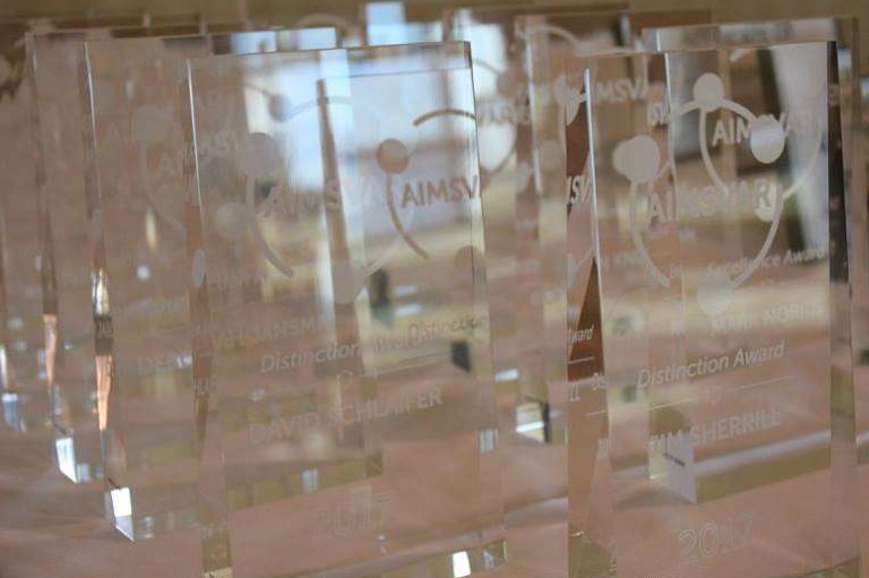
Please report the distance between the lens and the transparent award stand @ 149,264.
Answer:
29.5 inches
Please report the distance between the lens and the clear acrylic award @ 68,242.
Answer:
32.1 inches
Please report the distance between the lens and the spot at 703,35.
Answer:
27.1 inches
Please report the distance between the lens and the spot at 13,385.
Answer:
34.6 inches
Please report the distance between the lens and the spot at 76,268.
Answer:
31.8 inches
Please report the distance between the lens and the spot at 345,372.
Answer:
25.2 inches
